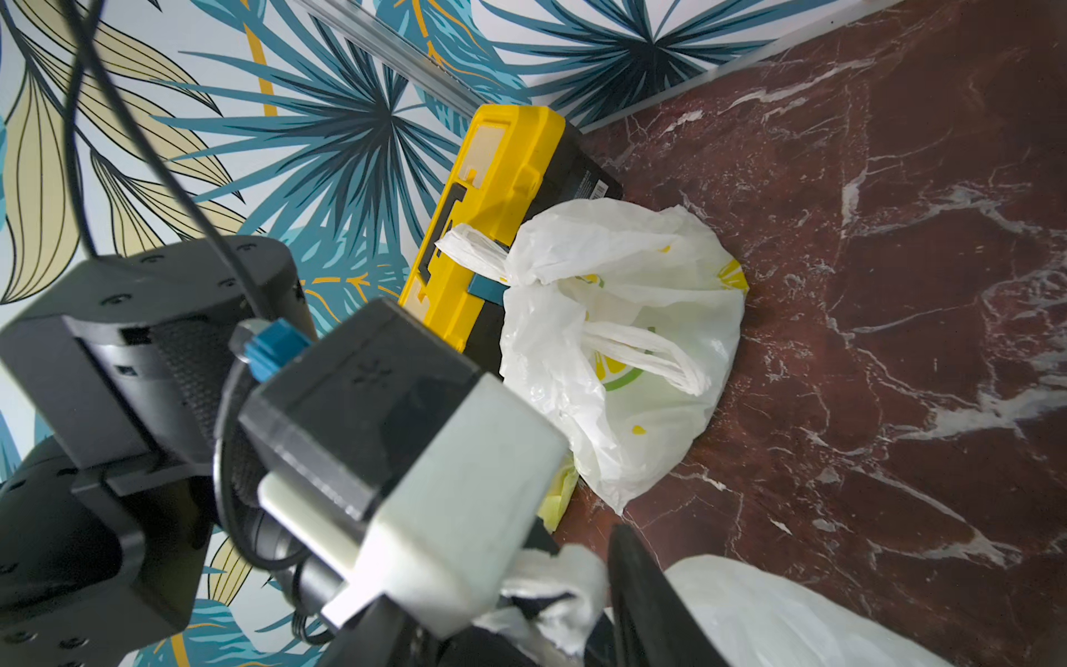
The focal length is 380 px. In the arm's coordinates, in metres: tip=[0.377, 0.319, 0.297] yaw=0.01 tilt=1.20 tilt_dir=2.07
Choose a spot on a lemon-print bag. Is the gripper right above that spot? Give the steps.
Lemon-print bag: pixel (624, 297)
Spot straight below the gripper: (846, 548)
Gap right in the picture ≈ -0.066 m
Gap up in the picture ≈ 0.169 m
Picture right, in the arm's axes = (cos(yaw), sin(yaw)) = (cos(0.01), sin(0.01)) = (1.000, 0.010)
Picture up, in the arm's axes = (-sin(yaw), cos(yaw)) = (-0.010, 1.000)
Move = gap right × picture right + gap up × picture up = -0.066 × (1.000, 0.010) + 0.169 × (-0.010, 1.000) = (-0.068, 0.168) m
Goal = tip + move = (0.377, 0.319) + (-0.068, 0.168) = (0.309, 0.487) m
Length of the move = √((-0.068)² + 0.168²) = 0.181 m
Lined up (within 0.02 m)? 0.181 ≥ 0.02, so no
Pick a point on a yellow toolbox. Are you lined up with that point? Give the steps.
Yellow toolbox: pixel (524, 168)
Spot straight below the gripper: (846, 548)
Gap right in the picture ≈ -0.140 m
Gap up in the picture ≈ 0.343 m
Picture right, in the arm's axes = (cos(yaw), sin(yaw)) = (cos(0.01), sin(0.01)) = (1.000, 0.010)
Picture up, in the arm's axes = (-sin(yaw), cos(yaw)) = (-0.010, 1.000)
Move = gap right × picture right + gap up × picture up = -0.140 × (1.000, 0.010) + 0.343 × (-0.010, 1.000) = (-0.143, 0.342) m
Goal = tip + move = (0.377, 0.319) + (-0.143, 0.342) = (0.234, 0.661) m
Length of the move = √((-0.143)² + 0.342²) = 0.371 m
Lined up (within 0.02 m)? 0.371 ≥ 0.02, so no
